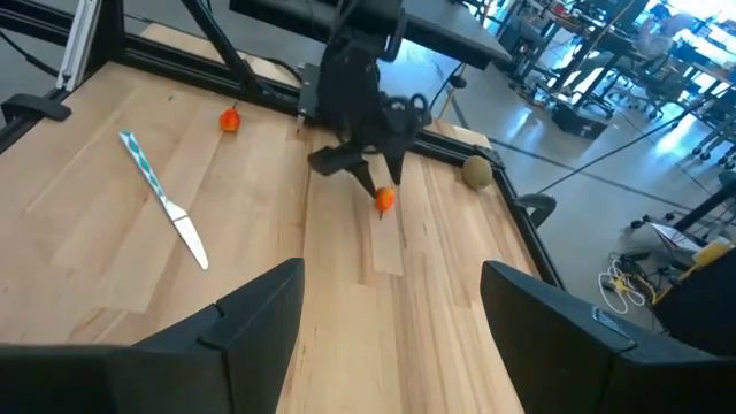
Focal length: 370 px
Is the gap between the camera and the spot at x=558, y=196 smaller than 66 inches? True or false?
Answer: false
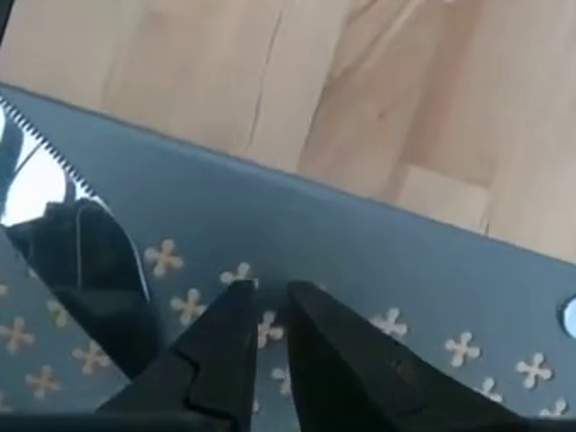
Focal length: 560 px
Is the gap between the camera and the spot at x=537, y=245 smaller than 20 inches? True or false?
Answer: true
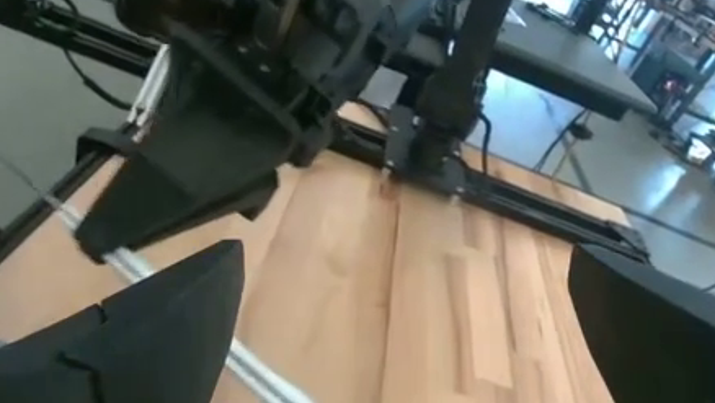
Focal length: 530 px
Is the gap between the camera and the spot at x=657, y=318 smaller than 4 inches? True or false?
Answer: true
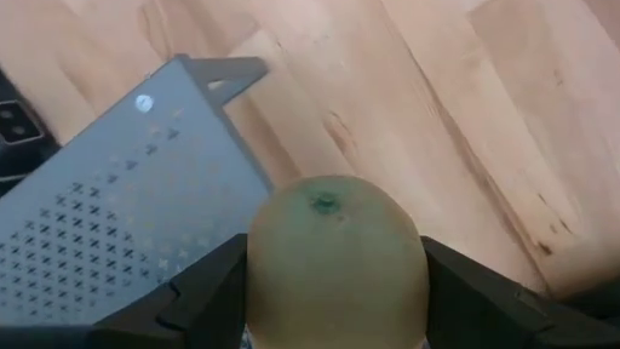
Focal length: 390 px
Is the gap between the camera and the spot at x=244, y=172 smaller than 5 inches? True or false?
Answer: false
